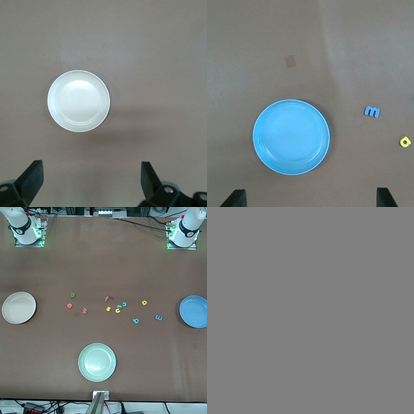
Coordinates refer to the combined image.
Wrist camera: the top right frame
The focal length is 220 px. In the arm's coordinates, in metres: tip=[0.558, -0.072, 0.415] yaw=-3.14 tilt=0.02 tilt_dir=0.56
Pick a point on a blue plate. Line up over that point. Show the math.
Blue plate: at (291, 137)
Where the gripper would land: (325, 117)
Gap right in the image ≈ -0.090 m
Gap up in the image ≈ -0.051 m
Image right, in the arm's axes = (cos(yaw), sin(yaw)) = (cos(-3.14), sin(-3.14)) = (-1.000, -0.002)
Image up, in the arm's axes = (-sin(yaw), cos(yaw)) = (0.002, -1.000)
Move = gap right * image right + gap up * image up = -0.090 * (-1.000, -0.002) + (-0.051) * (0.002, -1.000) = (0.090, 0.051) m
Goal = tip + move = (0.558, -0.072) + (0.090, 0.051) = (0.648, -0.021) m
Distance to move = sqrt(0.090^2 + 0.051^2) = 0.103 m
Lined up before the move (within 0.02 m)? 0.103 >= 0.02, so no
